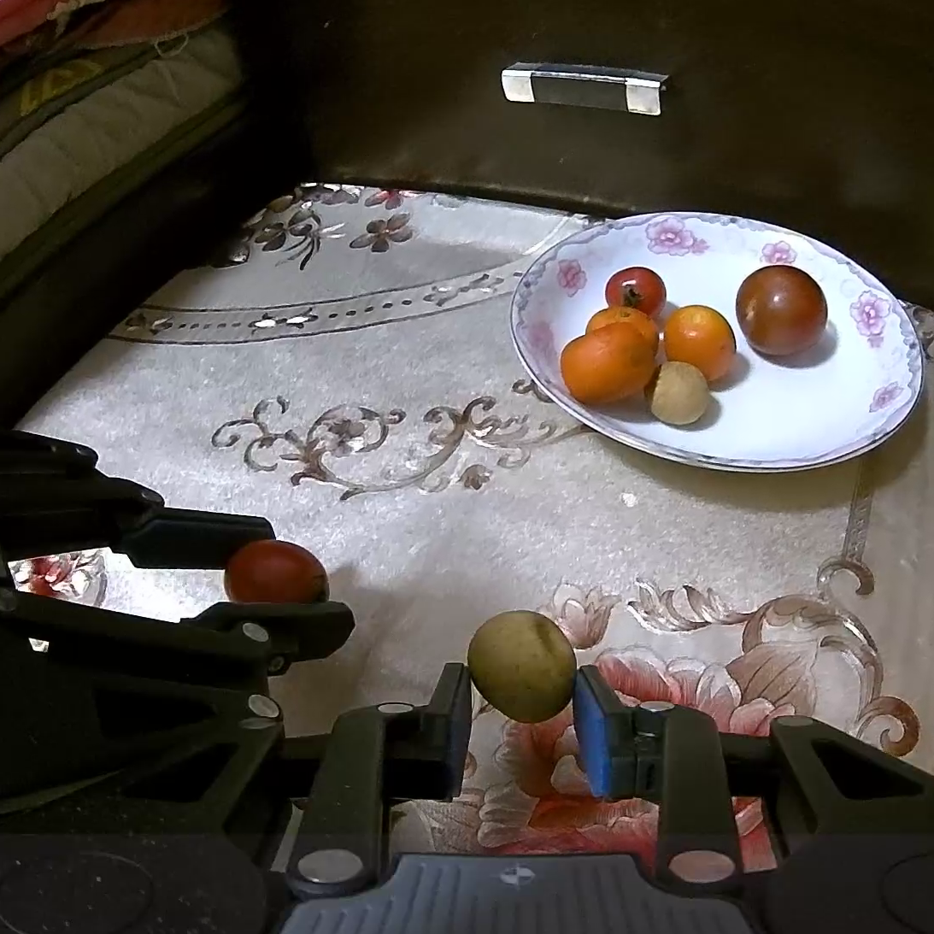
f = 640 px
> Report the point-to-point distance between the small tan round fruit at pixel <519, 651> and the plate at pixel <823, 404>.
Approx. 0.183 meters.
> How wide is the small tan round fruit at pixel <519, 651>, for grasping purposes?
Approx. 0.027 meters.
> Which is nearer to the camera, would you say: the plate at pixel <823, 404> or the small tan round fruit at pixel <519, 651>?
The small tan round fruit.
